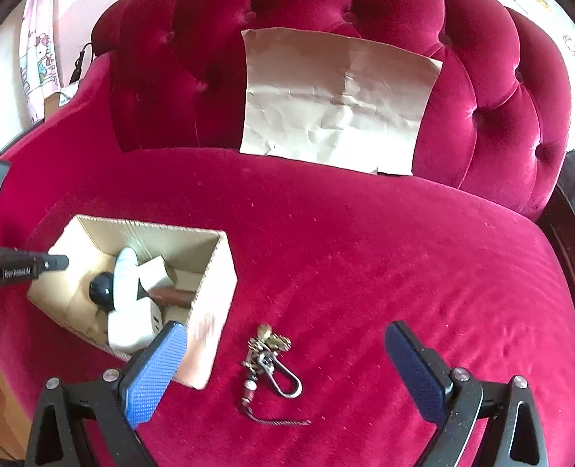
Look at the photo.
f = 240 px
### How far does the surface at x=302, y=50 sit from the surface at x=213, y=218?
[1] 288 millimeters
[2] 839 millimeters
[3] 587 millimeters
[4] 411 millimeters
1

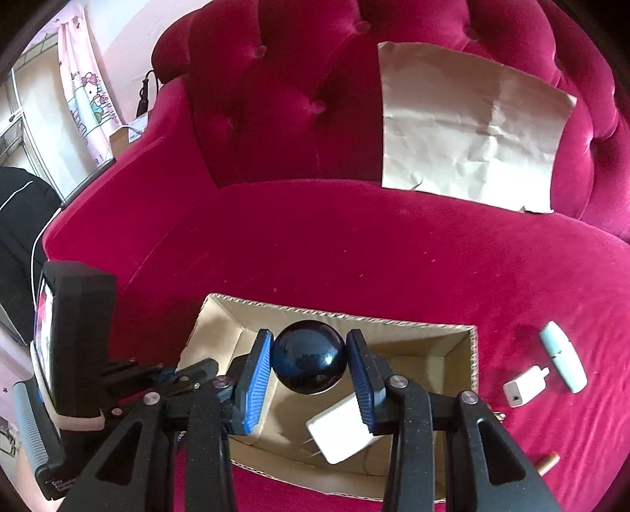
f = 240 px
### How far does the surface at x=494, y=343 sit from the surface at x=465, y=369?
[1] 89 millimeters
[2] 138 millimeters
1

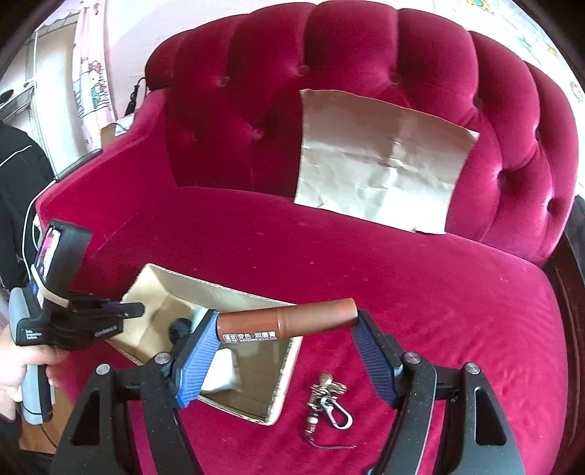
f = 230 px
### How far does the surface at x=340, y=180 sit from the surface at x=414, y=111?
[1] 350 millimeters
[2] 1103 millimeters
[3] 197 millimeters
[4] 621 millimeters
3

